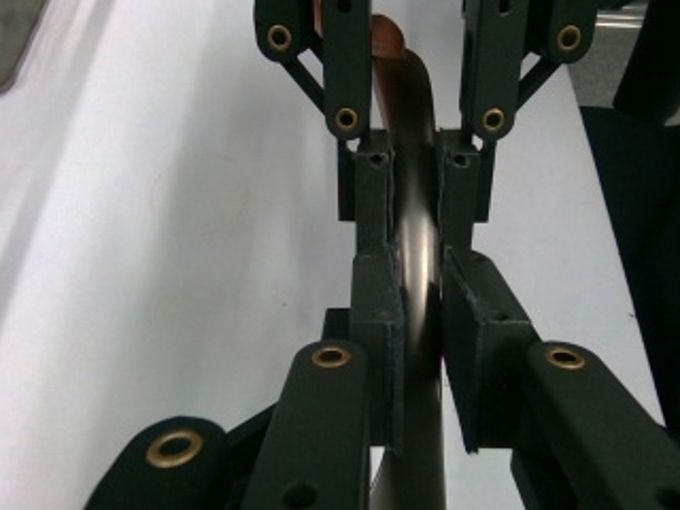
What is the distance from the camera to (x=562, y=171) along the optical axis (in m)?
0.19

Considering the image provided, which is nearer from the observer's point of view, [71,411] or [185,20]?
[71,411]

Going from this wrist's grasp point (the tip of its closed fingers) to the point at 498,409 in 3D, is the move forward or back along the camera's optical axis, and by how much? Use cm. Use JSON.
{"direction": "back", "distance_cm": 3.9}

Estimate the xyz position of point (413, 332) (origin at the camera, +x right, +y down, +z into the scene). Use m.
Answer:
(0.015, 0.016, 0.093)

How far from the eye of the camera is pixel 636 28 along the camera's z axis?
41.90 inches

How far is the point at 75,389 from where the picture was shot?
163 millimetres

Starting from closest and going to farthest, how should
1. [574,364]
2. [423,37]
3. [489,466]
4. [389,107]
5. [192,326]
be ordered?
[574,364] < [389,107] < [489,466] < [192,326] < [423,37]

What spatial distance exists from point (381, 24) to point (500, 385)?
11.2 centimetres

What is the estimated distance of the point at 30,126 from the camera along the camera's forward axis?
8.38 inches

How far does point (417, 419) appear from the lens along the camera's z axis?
0.09 m

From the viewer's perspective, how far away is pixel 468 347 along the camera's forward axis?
0.248 feet

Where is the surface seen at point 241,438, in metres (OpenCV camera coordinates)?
(-0.013, 0.025, 0.065)

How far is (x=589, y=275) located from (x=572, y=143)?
0.211 feet

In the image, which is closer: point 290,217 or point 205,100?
point 290,217

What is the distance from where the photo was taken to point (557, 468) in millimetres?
59

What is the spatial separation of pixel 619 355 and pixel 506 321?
117 millimetres

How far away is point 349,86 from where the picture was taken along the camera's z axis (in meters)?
0.10

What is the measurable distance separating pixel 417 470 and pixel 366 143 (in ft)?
0.22

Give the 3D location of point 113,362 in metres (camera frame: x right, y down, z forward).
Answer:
(-0.078, 0.037, 0.166)

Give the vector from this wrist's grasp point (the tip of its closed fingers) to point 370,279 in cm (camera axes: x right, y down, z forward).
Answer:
(-1.3, -0.3, -2.6)

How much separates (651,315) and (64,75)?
0.31 meters

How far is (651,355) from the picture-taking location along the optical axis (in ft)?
0.70

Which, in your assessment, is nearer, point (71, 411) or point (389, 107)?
point (389, 107)

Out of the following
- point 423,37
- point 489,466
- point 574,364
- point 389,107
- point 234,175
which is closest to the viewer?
point 574,364

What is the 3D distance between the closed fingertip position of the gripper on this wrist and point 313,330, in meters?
0.07

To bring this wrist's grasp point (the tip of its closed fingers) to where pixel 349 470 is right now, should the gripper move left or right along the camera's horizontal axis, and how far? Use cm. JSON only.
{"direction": "left", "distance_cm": 1.8}

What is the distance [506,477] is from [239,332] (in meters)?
0.10
